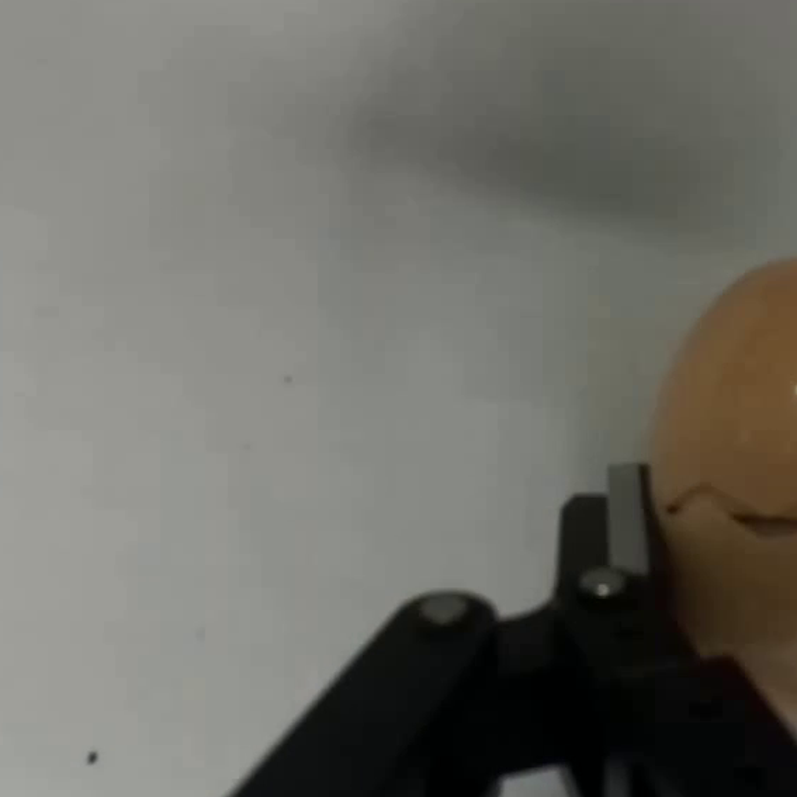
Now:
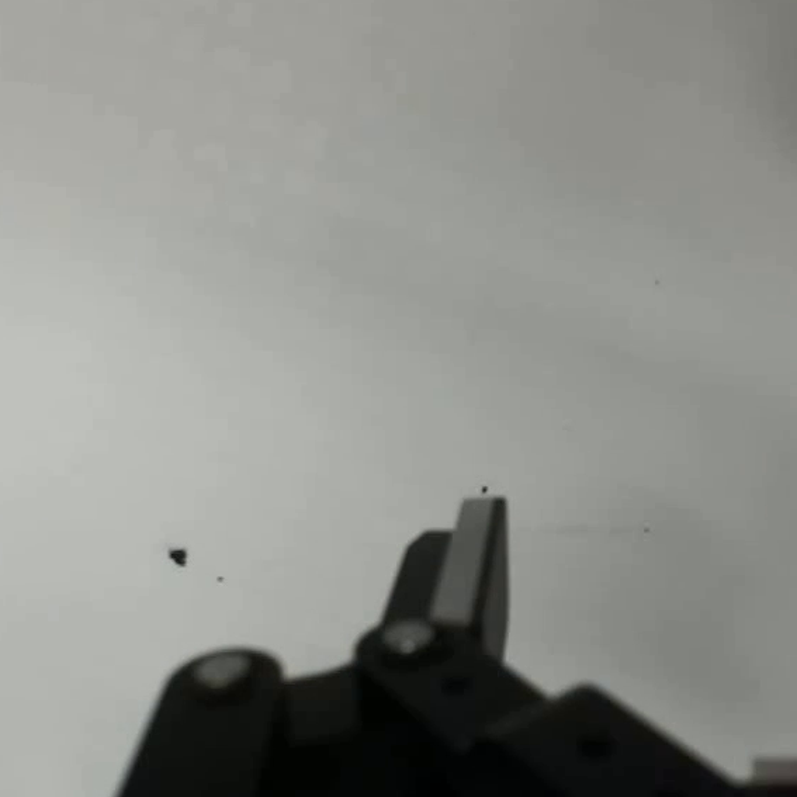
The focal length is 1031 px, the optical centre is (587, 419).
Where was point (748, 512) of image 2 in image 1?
hidden
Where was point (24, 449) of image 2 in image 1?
out of view
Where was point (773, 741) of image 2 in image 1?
out of view
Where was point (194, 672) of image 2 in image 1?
on the gripper
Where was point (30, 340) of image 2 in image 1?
out of view
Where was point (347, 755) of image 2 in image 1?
on the gripper
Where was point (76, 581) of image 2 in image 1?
out of view
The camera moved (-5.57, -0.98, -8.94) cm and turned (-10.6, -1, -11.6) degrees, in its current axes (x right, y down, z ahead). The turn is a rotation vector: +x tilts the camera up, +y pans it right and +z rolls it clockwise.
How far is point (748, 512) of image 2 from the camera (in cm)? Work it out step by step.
In image 1: hidden, so can't triangulate
Depth by eye: about 27.9 cm
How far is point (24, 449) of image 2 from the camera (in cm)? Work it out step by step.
In image 1: out of view, so can't triangulate
Depth by eye: about 29.2 cm
